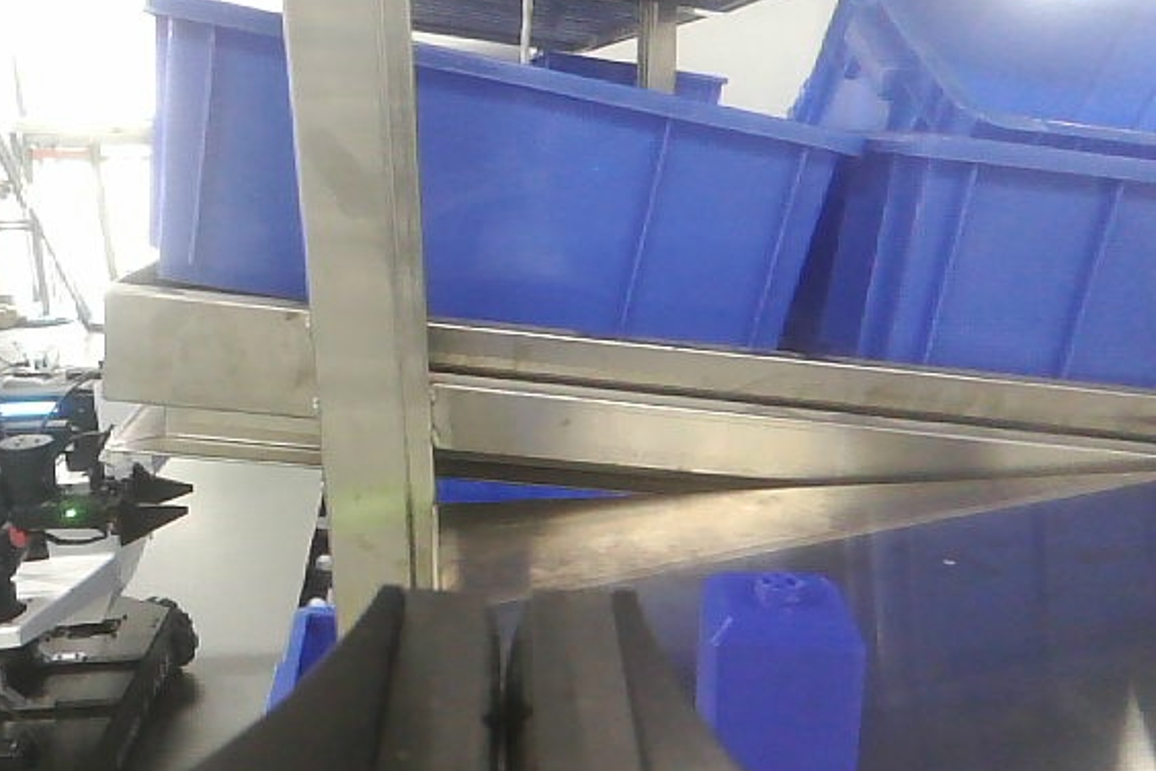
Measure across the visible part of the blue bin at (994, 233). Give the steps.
True size ≈ 14.8 cm
Edges: (981, 368), (1004, 141)
Size in the image = √((1004 - 981)² + (368 - 141)²) = 228 px
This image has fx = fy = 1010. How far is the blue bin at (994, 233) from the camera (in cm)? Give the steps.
Distance from the camera = focal length × true size / size in the image = 1010 × 14.8 / 228 = 65.6 cm
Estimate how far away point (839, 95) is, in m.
0.823
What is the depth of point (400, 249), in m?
0.538
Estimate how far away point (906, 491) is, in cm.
61.0
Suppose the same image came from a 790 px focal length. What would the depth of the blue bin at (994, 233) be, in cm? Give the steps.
Distance from the camera = focal length × true size / size in the image = 790 × 14.8 / 228 = 51.3 cm
